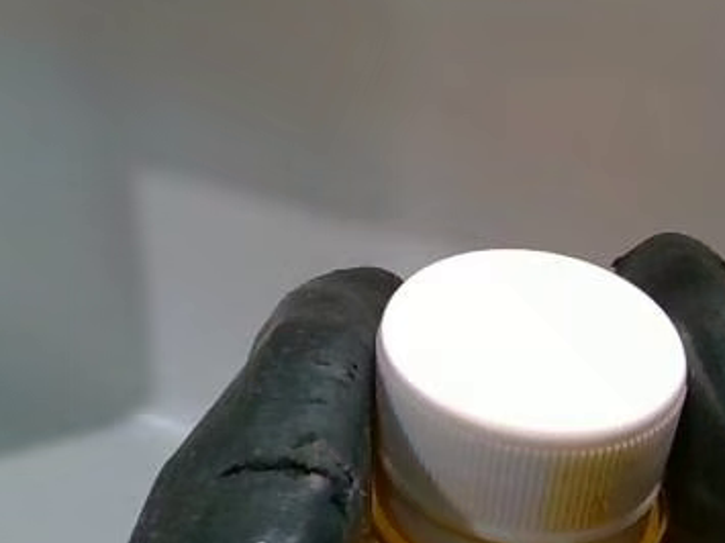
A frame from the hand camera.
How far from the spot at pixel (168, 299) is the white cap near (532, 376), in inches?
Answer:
7.5
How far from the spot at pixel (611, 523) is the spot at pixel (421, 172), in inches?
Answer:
5.1
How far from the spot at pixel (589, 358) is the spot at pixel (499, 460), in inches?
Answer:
0.5
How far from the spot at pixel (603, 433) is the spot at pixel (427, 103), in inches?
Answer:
5.0
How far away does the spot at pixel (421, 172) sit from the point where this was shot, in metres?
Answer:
0.190
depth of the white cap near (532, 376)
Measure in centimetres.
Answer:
6.7
